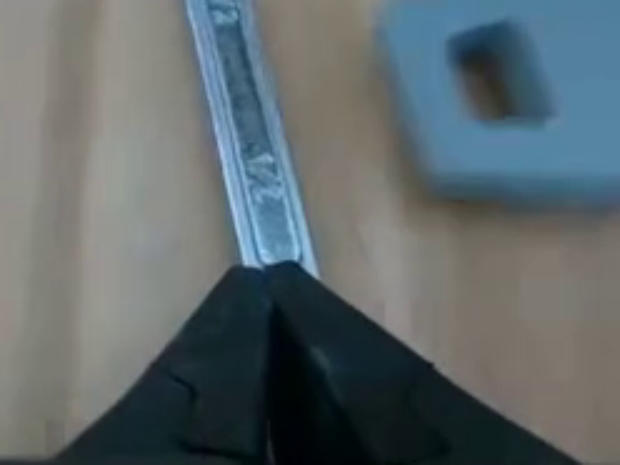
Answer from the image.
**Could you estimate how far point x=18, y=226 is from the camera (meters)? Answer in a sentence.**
The camera is separated from point x=18, y=226 by 0.095 meters.

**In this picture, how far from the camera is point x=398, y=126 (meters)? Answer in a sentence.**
From the lens, point x=398, y=126 is about 0.115 meters away.

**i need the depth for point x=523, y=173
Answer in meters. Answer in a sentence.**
The distance from the camera to point x=523, y=173 is 0.109 meters.

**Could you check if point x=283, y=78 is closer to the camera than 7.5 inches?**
Yes

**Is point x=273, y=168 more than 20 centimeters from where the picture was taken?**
No

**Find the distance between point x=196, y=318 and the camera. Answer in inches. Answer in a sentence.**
The range from the camera to point x=196, y=318 is 3.4 inches.

